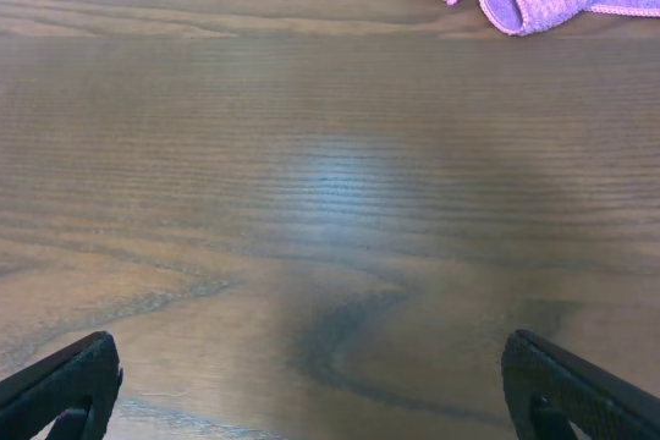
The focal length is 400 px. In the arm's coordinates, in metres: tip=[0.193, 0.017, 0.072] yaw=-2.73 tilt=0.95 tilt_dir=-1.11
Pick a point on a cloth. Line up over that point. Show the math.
Cloth: at (521, 17)
Where the gripper would land: (317, 398)
Gap right in the picture ≈ 0.133 m
Gap up in the picture ≈ 0.220 m
Picture right, in the arm's axes = (cos(yaw), sin(yaw)) = (cos(-2.73), sin(-2.73)) = (-0.916, -0.400)
Picture up, in the arm's axes = (-sin(yaw), cos(yaw)) = (0.400, -0.916)
Move = gap right × picture right + gap up × picture up = 0.133 × (-0.916, -0.400) + 0.220 × (0.400, -0.916) = (-0.034, -0.255) m
New position = tip + move = (0.193, 0.017) + (-0.034, -0.255) = (0.159, -0.238) m
Length of the move = √((-0.034)² + (-0.255)²) = 0.257 m
Lined up to begin with (within 0.02 m)? 0.257 ≥ 0.02, so no
